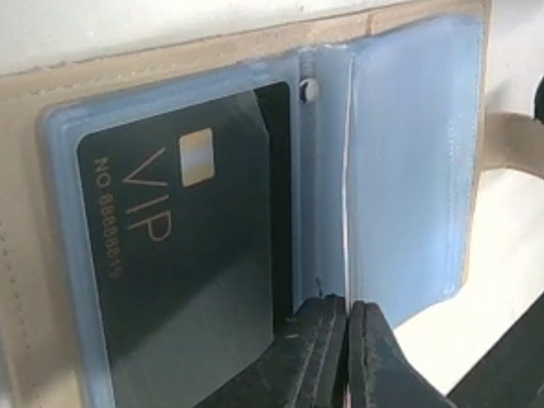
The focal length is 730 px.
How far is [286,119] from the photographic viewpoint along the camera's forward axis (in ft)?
0.561

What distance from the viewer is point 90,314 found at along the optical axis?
0.493 ft

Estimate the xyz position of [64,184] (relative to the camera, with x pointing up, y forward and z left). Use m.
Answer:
(0.003, 0.138, 0.037)

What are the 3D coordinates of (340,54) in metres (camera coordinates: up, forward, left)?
(0.035, 0.173, -0.017)

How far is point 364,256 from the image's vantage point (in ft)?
0.659

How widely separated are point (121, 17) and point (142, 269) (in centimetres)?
5.0

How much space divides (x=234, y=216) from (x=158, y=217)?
20 mm

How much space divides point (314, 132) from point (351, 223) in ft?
0.096

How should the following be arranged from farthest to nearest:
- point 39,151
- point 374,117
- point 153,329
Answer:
point 374,117 > point 153,329 > point 39,151

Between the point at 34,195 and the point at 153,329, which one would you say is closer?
the point at 34,195

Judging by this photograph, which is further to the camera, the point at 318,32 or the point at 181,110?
the point at 318,32

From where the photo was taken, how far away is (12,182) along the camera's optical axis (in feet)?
0.442

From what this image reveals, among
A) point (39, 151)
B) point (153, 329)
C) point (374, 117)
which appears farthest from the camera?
point (374, 117)

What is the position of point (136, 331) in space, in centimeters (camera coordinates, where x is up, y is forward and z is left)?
(-2.7, 15.9, 2.8)

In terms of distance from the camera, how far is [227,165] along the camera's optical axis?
0.531 feet

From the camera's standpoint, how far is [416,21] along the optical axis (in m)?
0.197

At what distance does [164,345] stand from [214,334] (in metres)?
0.014

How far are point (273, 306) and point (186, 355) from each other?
2.8cm

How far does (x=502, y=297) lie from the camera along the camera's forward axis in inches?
11.59

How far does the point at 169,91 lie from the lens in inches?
5.82

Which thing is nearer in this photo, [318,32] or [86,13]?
[86,13]

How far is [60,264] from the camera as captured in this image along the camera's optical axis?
144 mm

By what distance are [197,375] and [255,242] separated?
34 millimetres
